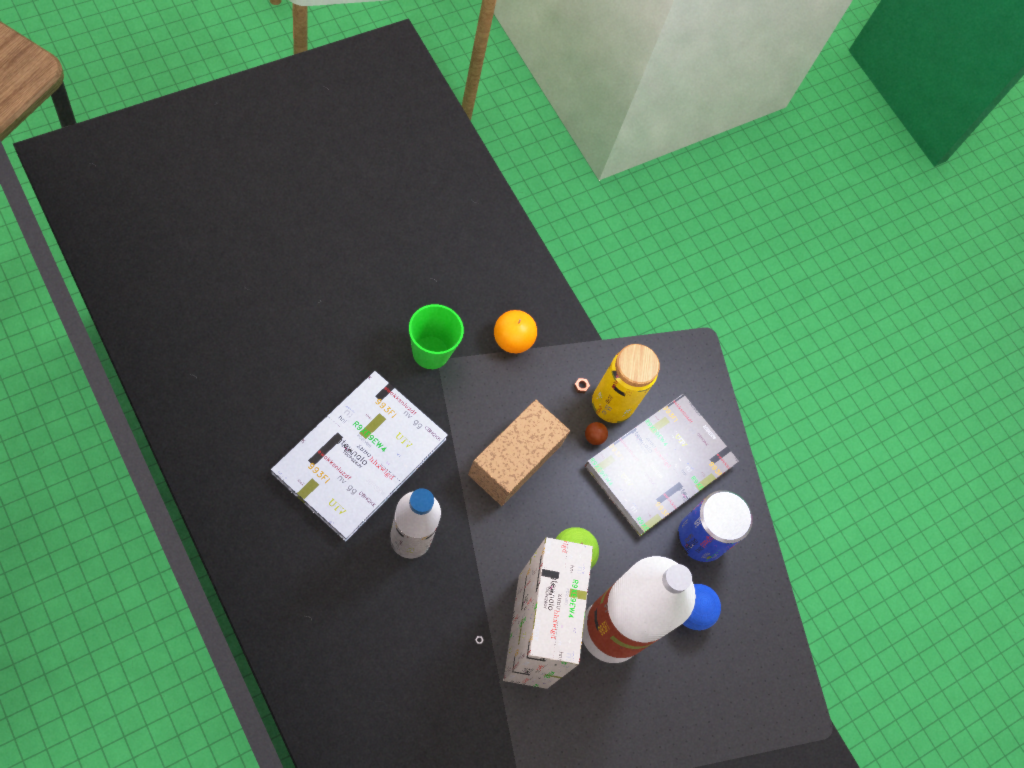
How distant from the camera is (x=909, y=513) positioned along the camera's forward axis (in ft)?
7.922

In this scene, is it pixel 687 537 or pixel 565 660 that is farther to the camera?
pixel 687 537

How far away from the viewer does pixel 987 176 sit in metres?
2.816

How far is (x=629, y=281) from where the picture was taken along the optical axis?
2528 millimetres

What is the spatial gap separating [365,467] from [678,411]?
46.7cm

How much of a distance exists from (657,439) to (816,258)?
117.2 centimetres

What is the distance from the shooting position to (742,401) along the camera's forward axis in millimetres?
2455

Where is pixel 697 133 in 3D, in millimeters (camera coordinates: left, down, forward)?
(-438, -591, 2662)

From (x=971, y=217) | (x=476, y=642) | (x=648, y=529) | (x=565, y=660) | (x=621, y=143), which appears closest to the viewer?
(x=565, y=660)

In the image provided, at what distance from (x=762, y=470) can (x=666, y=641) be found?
3.024 ft

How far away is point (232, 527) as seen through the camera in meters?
1.517

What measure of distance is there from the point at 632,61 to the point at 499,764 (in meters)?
1.437

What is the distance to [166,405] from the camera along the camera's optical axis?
1.568 meters

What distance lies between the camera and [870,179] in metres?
2.752

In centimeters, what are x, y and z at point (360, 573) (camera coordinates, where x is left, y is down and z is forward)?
(20.4, 25.5, 152.0)

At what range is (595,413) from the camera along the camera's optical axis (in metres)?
1.668

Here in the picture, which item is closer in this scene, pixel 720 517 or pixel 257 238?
pixel 720 517
